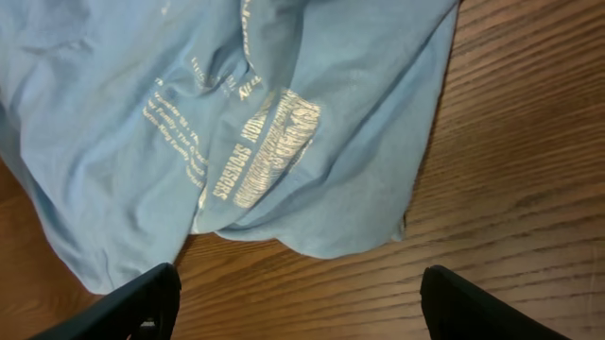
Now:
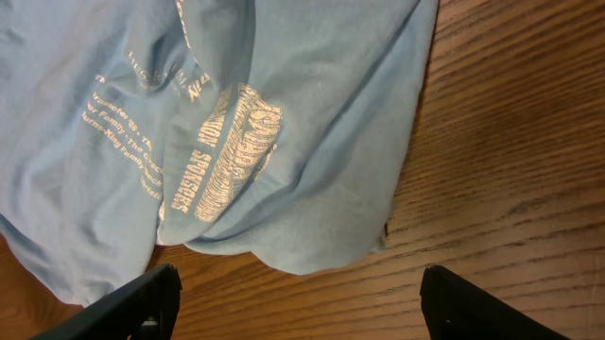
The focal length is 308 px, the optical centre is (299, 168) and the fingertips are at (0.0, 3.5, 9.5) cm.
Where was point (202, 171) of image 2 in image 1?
[242, 163]
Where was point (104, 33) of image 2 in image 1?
[170, 43]
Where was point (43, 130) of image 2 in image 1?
[103, 125]
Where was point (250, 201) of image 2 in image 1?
[283, 191]
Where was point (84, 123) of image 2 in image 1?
[143, 117]
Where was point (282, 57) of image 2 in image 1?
[322, 65]
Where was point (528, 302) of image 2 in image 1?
[534, 291]
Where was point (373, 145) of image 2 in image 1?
[398, 140]
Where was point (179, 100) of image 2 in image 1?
[228, 100]
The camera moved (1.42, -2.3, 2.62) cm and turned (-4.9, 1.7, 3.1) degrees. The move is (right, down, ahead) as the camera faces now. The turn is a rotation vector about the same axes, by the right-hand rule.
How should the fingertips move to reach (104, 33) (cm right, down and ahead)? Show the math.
Match in image 1: (170, 43)
Lens distortion: small
Without the rotation = (170, 43) rotated by (4.9, -1.7, -3.1) degrees = (146, 17)
Parallax in x = 146 - 104 = 42 px
Pixels from centre = 146 - 299 = -153 px
Depth = (focal length × move right - pixels from centre × move ahead) / parallax = (308 × 1.42 - (-153) × 2.62) / 42 = (437.36 - (-400.86)) / 42 = 838.22 / 42 = 20.0 cm
Right of the camera ≈ -12.9 cm
Down from the camera ≈ -8.9 cm
From the fingertips = (right, down, depth) - fingertips = (-12.9, -8.9, 20.0) - (0.0, 3.5, 9.5) = (-12.9, -12.4, 10.5) cm
Between the fingers? no
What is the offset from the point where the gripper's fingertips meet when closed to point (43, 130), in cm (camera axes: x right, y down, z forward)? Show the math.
Match in image 1: (103, 125)
Lens distortion: small
Without the rotation = (103, 125) rotated by (4.9, -1.7, -3.1) degrees = (84, 108)
Parallax in x = 84 - 43 = 41 px
Pixels from centre = 84 - 299 = -215 px
Depth = (focal length × move right - pixels from centre × move ahead) / parallax = (308 × 1.42 - (-215) × 2.62) / 41 = (437.36 - (-563.3)) / 41 = 1000.66 / 41 = 24.4 cm
Right of the camera ≈ -20.6 cm
Down from the camera ≈ -3.1 cm
From the fingertips = (right, down, depth) - fingertips = (-20.6, -3.1, 24.4) - (0.0, 3.5, 9.5) = (-20.6, -6.6, 14.9) cm
Between the fingers? no
